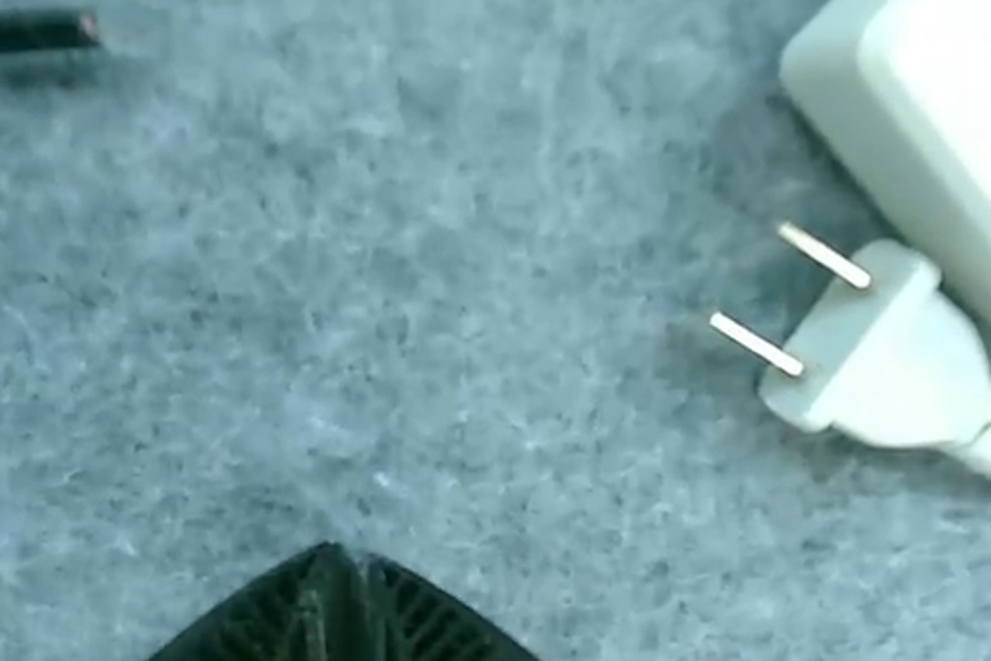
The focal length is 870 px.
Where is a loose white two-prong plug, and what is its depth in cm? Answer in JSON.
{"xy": [872, 346], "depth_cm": 10.2}
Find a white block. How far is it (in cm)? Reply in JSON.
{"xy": [918, 84], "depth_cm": 8.6}
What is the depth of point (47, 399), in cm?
11.4
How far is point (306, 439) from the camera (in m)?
0.116
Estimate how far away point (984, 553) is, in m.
0.123
